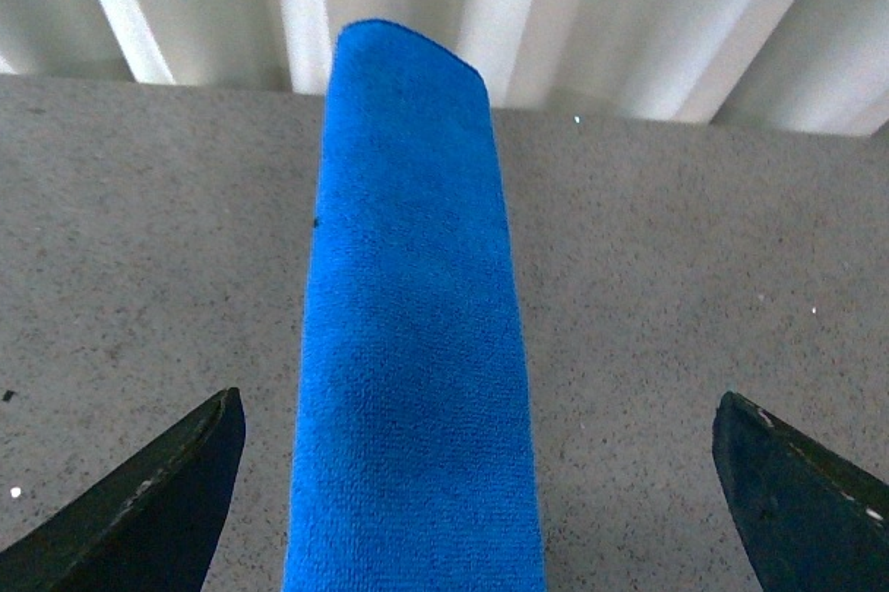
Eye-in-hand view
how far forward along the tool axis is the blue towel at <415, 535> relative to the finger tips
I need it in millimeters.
55 mm
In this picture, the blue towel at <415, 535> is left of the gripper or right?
left
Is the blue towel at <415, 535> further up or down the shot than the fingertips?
down
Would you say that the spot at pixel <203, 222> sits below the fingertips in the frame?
no
